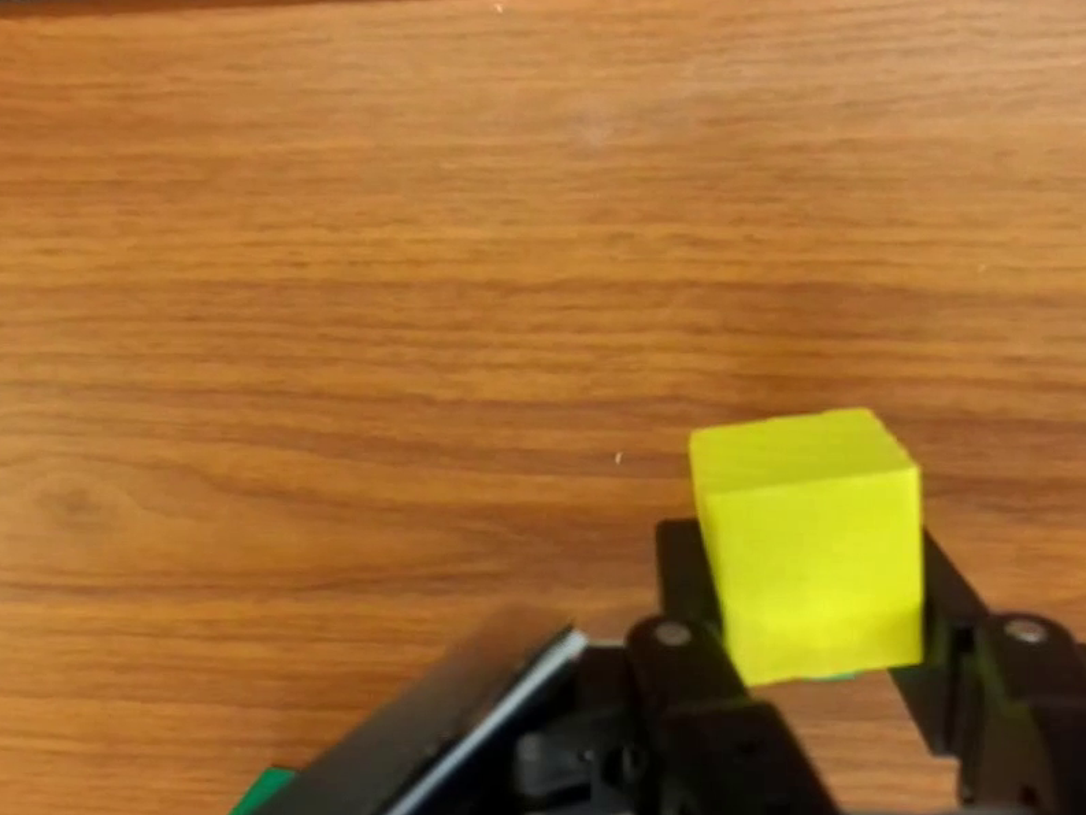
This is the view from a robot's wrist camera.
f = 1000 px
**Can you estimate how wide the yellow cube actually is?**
about 3.1 cm

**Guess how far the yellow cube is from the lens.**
about 14.3 cm

